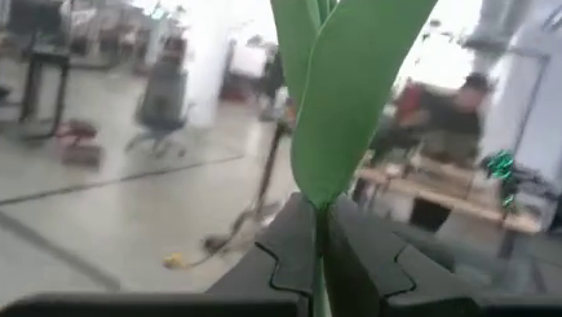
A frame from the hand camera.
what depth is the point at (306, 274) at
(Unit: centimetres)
7
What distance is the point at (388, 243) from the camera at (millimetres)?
76
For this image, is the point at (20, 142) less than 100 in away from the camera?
No.
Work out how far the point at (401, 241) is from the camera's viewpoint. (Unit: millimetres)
78
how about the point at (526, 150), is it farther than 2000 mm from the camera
Yes.
